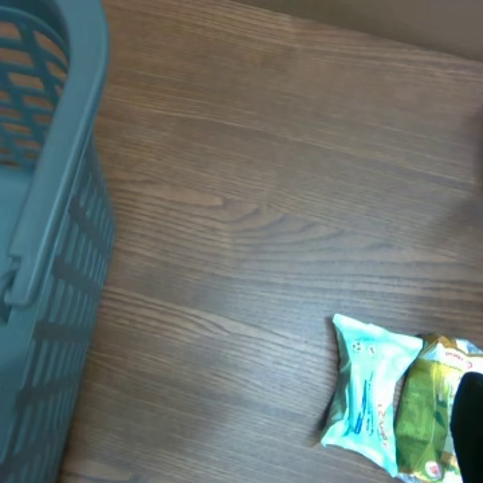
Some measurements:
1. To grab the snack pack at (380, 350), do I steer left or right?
Right.
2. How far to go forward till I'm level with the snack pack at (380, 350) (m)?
Approximately 0.258 meters.
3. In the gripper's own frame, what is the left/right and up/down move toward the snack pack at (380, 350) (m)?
Right 0.156 meters and down 0.203 meters.
